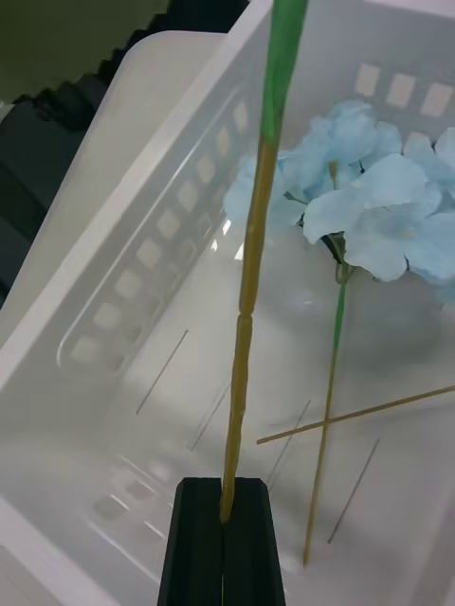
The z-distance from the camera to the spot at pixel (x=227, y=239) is 31.9 centimeters.
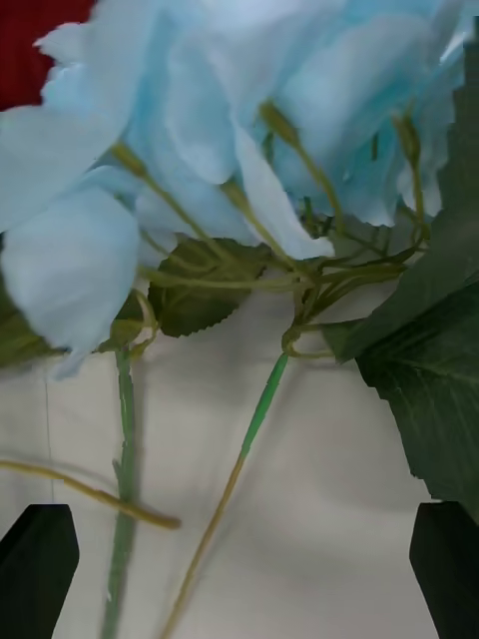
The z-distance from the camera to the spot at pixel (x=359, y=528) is 16.1 centimeters.
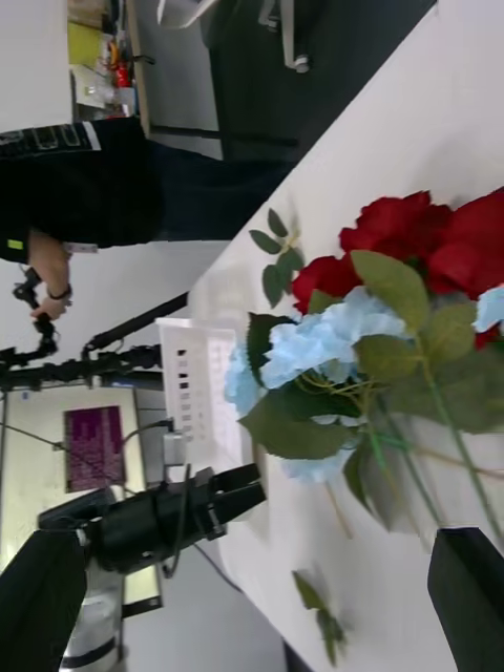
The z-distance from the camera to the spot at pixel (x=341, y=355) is 33.0 centimeters.
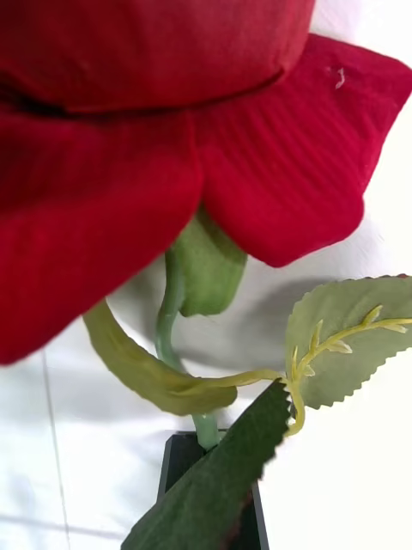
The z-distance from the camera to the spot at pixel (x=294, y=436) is 9.8 centimeters.
